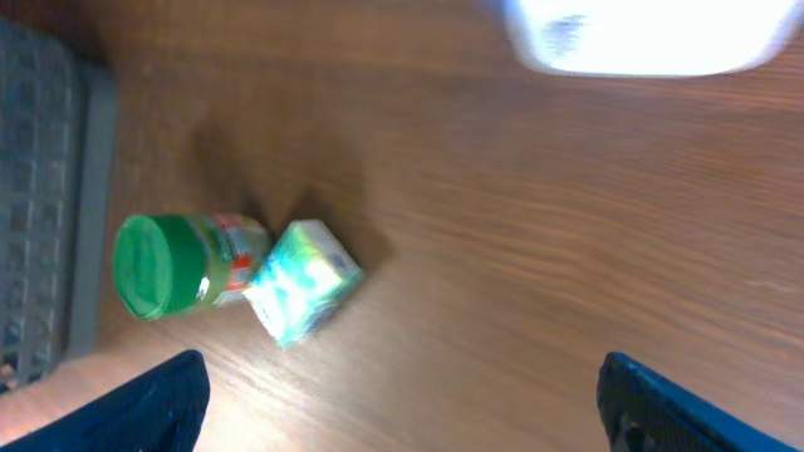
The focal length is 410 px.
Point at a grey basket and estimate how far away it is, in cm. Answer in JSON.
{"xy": [57, 92], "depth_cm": 36.0}
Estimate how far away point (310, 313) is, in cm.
26.0
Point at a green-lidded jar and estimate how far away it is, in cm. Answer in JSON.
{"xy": [189, 256], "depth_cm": 24.6}
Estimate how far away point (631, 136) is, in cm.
19.6
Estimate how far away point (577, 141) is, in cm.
20.8
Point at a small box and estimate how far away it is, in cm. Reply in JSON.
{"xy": [308, 275], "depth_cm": 25.7}
